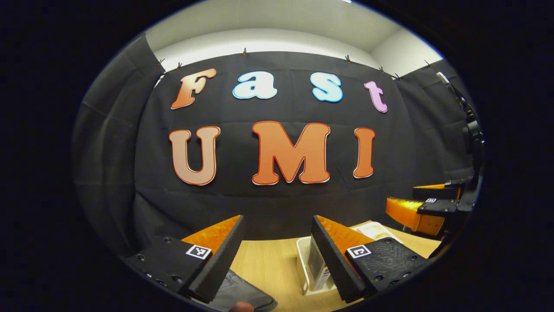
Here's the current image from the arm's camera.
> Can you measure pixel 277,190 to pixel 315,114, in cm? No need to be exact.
around 46 cm
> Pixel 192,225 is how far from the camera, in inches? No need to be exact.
around 25 in
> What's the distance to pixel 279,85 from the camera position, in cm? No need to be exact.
around 62 cm
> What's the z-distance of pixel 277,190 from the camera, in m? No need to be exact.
around 0.65 m
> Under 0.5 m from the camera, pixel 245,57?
nope
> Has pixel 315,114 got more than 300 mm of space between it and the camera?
yep
